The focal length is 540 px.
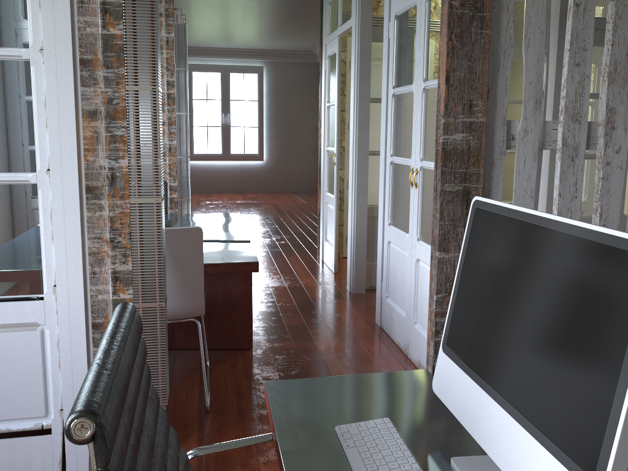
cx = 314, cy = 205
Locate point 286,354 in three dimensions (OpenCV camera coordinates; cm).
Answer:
(-17, 90, 329)

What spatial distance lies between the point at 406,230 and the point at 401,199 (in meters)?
0.21

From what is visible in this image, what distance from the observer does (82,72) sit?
189 cm

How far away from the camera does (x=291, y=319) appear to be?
12.8 feet

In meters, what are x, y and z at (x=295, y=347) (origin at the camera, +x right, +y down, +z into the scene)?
(-0.12, 0.89, 3.40)

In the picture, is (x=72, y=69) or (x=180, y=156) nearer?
(x=72, y=69)

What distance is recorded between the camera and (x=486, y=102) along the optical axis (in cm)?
210

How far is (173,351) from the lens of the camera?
331 cm

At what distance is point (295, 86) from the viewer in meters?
11.7

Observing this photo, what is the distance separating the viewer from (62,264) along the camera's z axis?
1981 millimetres

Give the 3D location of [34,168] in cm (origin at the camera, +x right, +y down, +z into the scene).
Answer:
(-100, -13, 194)

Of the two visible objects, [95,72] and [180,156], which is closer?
[95,72]

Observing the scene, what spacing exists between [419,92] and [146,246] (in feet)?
5.76

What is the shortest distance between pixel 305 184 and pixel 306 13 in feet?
15.9

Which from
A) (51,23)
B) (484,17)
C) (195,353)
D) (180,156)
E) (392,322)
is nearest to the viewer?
(51,23)

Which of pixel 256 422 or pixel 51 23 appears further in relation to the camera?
pixel 256 422

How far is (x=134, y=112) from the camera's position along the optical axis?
76.0 inches

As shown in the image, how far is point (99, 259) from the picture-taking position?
6.53 ft

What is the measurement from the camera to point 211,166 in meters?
11.5

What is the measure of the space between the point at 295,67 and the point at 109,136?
10038 millimetres

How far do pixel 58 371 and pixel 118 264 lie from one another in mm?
471

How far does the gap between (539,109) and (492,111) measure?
209mm

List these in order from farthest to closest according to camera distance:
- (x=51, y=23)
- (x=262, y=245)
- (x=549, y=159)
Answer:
(x=262, y=245) → (x=549, y=159) → (x=51, y=23)
